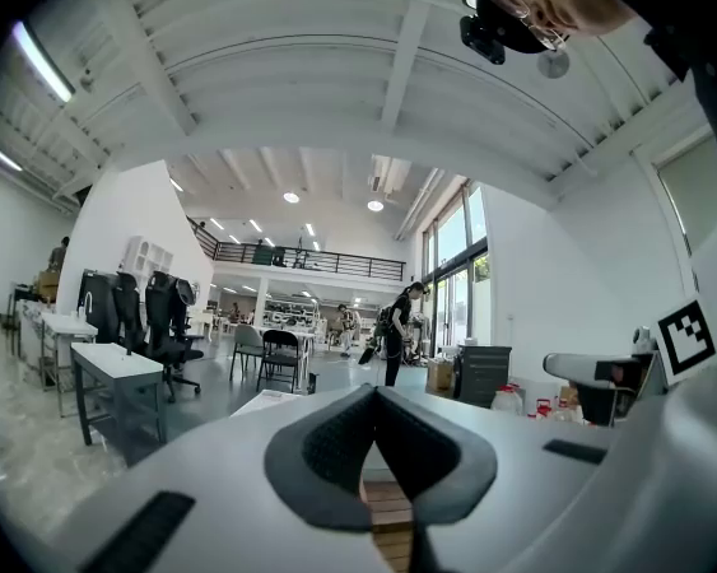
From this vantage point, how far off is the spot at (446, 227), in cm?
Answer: 492.0cm
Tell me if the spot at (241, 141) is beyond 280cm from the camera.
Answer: No
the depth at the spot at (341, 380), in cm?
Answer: 299.0cm
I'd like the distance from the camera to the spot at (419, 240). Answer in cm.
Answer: 629.3cm
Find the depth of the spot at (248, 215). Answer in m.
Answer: 6.465m
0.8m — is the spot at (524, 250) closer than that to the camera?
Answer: No
